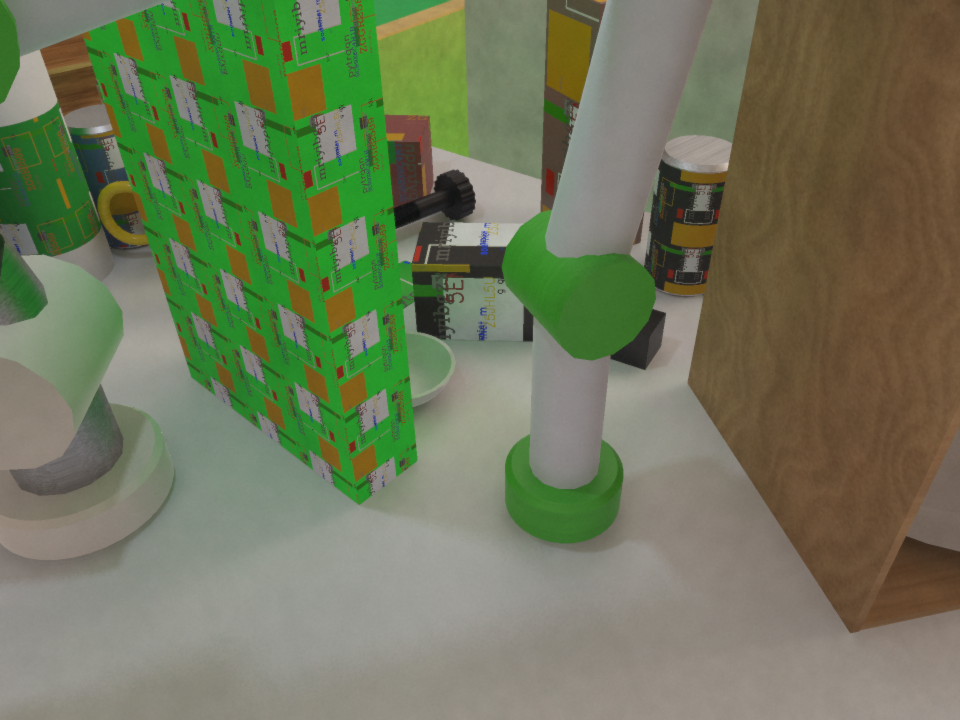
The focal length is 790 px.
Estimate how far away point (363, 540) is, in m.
0.483
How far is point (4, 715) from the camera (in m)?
0.400
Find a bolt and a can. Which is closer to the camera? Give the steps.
Bolt: at (444, 199), depth ~ 77.3 cm
Can: at (686, 213), depth ~ 63.1 cm
Depths: 63.1 < 77.3
Closer to the camera: can
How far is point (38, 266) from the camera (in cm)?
44.8
